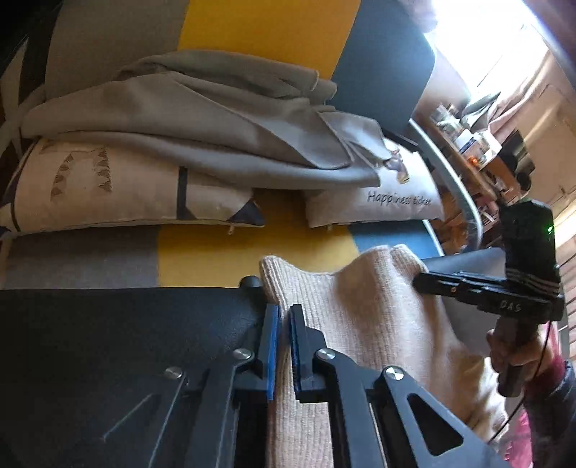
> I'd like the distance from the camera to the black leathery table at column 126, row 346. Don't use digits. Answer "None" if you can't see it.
Nine centimetres.
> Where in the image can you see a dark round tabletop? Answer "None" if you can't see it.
None
